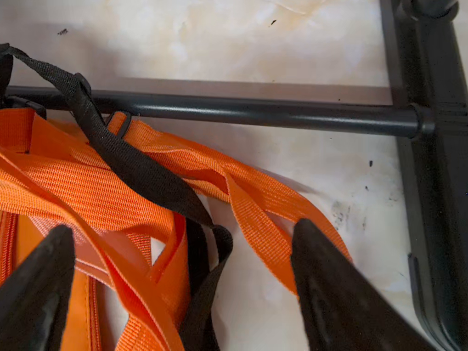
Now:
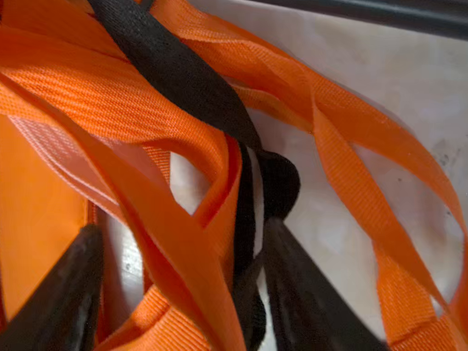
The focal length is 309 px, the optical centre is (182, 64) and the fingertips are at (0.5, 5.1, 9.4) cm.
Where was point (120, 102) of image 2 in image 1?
[107, 200]
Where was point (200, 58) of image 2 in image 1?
[160, 164]
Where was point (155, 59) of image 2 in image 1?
[129, 168]
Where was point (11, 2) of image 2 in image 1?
[35, 141]
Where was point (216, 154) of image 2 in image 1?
[169, 227]
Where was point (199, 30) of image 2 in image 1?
[156, 145]
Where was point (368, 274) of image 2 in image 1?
[303, 322]
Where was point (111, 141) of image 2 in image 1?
[102, 231]
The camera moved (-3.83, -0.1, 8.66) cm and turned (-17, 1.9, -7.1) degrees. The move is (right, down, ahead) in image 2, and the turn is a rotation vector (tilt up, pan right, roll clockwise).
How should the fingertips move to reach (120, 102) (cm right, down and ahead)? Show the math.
In image 1: (107, 200)
Lens distortion: small
Corrected for the turn = (107, 200) rotated by (17, -1.9, 7.1) degrees = (92, 92)
Disparity in x = 92 - 120 = -28 px
Pixels from centre = 92 - 182 = -90 px
Depth = (focal length × move right - pixels from centre × move ahead) / disparity = (309 × (-3.83) - (-90) × 8.66) / (-28) = (-1183.47 - (-779.4)) / (-28) = -404.07 / (-28) = 14.4 cm
Right of the camera ≈ -2.9 cm
Down from the camera ≈ 1.6 cm
From the fingertips = (right, down, depth) - fingertips = (-2.9, 1.6, 14.4) - (0.5, 5.1, 9.4) = (-3.4, -3.5, 5.0) cm
Between the fingers? no
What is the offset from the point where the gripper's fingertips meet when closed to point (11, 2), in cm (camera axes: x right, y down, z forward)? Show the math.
In image 1: (35, 141)
Lens distortion: small, but non-square pixels can throw off triangulation
Depth ≈ 15.7 cm
Right of the camera ≈ -8.7 cm
Down from the camera ≈ -2.9 cm
From the fingertips = (right, down, depth) - fingertips = (-8.7, -2.9, 15.7) - (0.5, 5.1, 9.4) = (-9.2, -8.0, 6.3) cm
Between the fingers? no
